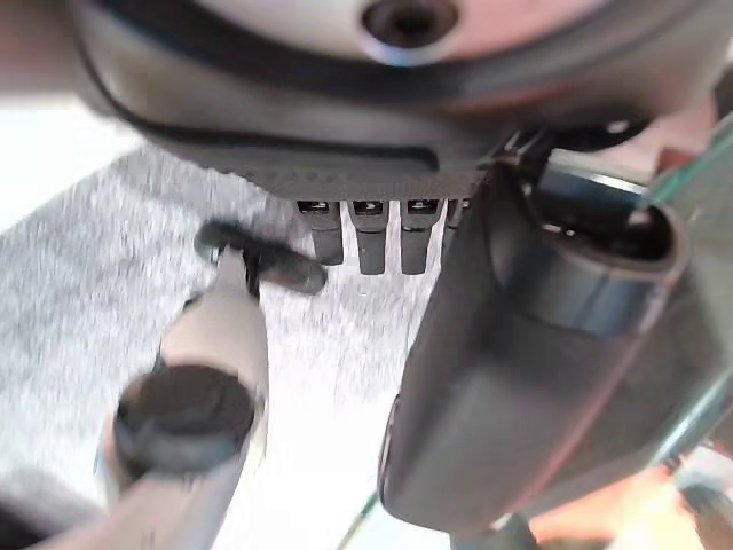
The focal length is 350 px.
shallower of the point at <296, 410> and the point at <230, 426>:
the point at <230, 426>
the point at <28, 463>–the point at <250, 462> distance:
0.894 m
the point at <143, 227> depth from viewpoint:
0.530 m
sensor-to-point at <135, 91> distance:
0.049 m
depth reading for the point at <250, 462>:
0.261 m
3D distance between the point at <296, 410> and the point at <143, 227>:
0.448 m
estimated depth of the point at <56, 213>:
0.511 m
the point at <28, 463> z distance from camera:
0.758 m
